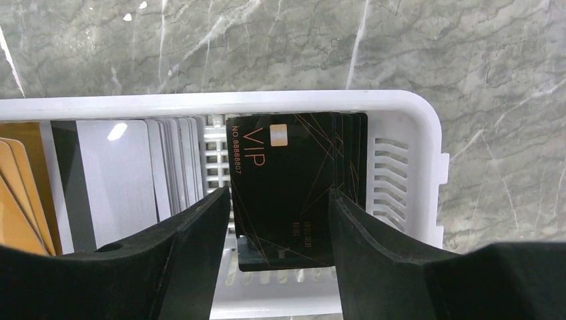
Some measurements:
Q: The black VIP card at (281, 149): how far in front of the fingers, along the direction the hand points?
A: 1.6 centimetres more.
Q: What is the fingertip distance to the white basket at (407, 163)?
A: Roughly 6.7 centimetres.
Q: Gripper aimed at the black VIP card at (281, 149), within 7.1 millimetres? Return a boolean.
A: false
